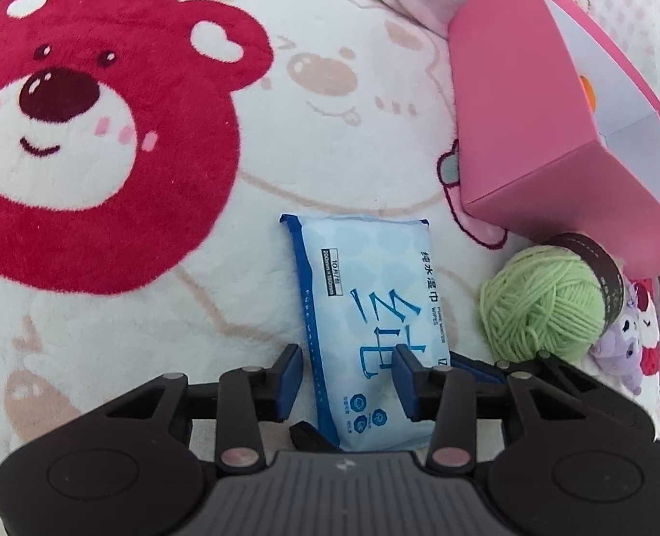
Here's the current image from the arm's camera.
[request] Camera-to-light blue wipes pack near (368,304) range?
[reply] About 6.2 in.
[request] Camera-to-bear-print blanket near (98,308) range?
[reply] About 5.1 in.
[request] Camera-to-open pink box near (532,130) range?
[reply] About 6.6 in.
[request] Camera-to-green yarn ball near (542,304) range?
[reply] About 6.5 in.
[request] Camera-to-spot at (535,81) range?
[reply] About 6.5 in.
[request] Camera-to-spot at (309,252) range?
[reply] About 6.3 in.
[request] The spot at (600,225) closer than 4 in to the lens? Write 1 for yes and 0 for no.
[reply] 0
